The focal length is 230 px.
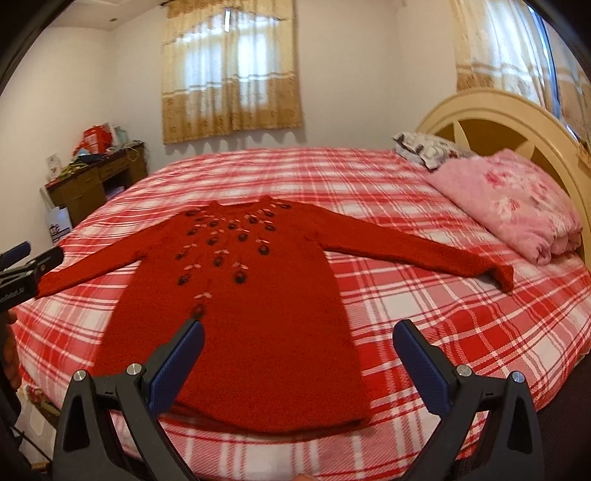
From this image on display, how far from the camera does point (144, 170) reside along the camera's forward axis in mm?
2013

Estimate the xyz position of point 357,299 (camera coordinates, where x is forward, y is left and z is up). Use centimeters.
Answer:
(28.5, -7.7, -5.5)

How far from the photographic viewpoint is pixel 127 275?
0.344 m

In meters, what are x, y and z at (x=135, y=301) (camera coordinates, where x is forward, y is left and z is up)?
(0.288, 0.248, -0.069)

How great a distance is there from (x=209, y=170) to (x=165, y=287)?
78.0 cm

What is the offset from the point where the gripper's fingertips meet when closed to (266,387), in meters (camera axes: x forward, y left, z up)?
(0.062, 0.030, -0.086)

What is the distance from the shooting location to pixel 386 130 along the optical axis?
192.7 cm

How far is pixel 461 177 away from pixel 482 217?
0.704 ft

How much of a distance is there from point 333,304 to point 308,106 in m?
2.137

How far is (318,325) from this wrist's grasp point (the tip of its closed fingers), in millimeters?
134

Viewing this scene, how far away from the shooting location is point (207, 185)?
74.0 centimetres

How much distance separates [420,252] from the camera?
354mm

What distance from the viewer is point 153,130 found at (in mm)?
1869

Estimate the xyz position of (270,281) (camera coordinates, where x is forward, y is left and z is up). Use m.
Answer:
(0.325, 0.038, -0.034)

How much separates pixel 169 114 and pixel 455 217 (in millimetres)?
2507

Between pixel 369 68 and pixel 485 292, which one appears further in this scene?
pixel 369 68

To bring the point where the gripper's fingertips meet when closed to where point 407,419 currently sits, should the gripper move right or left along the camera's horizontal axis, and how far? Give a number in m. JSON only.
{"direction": "right", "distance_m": 0.099}

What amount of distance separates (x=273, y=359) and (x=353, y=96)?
2.308m

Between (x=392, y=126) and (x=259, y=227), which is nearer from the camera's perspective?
(x=259, y=227)

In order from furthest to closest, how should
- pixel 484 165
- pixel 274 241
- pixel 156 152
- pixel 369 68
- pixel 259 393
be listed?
1. pixel 156 152
2. pixel 369 68
3. pixel 484 165
4. pixel 274 241
5. pixel 259 393

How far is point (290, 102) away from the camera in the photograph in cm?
177.5

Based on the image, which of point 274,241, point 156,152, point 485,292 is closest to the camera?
point 485,292

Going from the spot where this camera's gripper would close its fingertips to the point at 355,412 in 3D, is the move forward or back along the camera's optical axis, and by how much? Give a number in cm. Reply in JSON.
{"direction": "forward", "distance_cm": 3.0}

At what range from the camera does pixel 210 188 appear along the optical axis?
70.4 cm

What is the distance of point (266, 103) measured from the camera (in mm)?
1783

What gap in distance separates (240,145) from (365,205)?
1.920m

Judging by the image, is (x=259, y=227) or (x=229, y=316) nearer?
(x=229, y=316)
